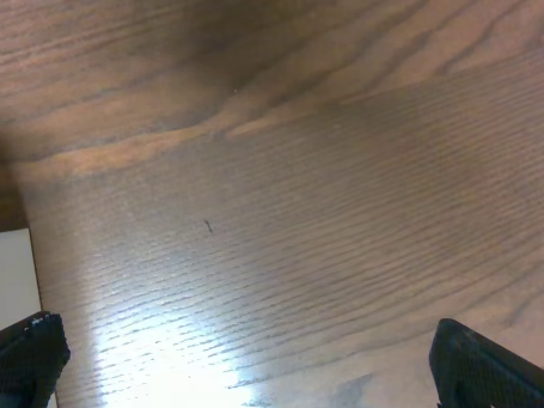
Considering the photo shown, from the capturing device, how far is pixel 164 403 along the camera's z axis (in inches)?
9.85

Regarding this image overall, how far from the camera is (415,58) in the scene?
0.264 meters

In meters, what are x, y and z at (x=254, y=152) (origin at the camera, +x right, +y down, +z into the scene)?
(-0.012, -0.033, 0.251)

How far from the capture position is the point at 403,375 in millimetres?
272

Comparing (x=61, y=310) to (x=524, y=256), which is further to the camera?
(x=524, y=256)

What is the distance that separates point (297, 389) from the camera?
262 millimetres

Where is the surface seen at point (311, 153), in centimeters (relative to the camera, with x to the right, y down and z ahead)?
(2.5, -3.3, 25.7)

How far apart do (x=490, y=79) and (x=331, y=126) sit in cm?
11.4

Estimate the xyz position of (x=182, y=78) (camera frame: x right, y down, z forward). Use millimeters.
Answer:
(-57, -80, 243)

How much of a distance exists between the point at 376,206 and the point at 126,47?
0.628ft

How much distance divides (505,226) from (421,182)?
6.8cm

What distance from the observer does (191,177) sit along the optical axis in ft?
0.809

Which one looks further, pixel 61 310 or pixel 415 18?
pixel 415 18

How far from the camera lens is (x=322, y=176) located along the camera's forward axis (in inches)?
10.17

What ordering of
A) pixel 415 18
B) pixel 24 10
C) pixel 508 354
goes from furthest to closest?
pixel 415 18, pixel 24 10, pixel 508 354

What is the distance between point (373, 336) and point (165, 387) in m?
0.143

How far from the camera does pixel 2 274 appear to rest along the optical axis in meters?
0.195

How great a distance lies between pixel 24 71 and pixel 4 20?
33 mm

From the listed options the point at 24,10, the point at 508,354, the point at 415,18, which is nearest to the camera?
the point at 508,354

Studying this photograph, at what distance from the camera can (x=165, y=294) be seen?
0.812ft

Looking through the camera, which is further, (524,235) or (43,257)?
(524,235)

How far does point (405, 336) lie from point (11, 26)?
12.80 inches

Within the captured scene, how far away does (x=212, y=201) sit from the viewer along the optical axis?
0.249 meters
